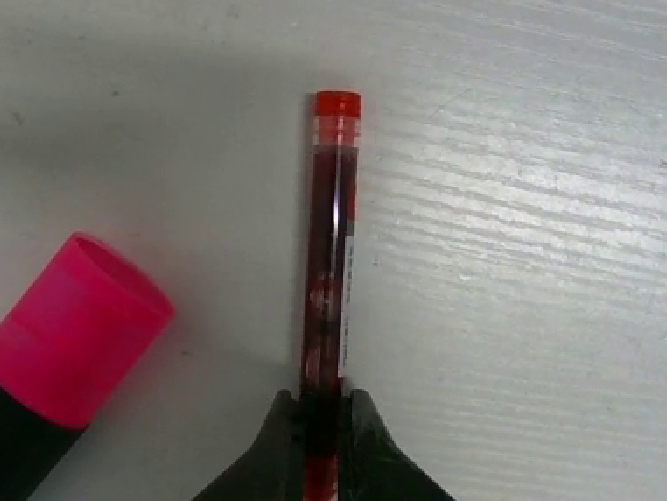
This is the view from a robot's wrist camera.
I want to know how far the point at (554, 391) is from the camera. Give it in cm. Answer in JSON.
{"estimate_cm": 15.1}
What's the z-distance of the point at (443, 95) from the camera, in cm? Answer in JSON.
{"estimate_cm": 14.5}
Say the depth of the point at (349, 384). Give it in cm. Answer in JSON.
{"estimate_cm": 15.0}
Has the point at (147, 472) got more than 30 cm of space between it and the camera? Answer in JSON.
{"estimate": false}
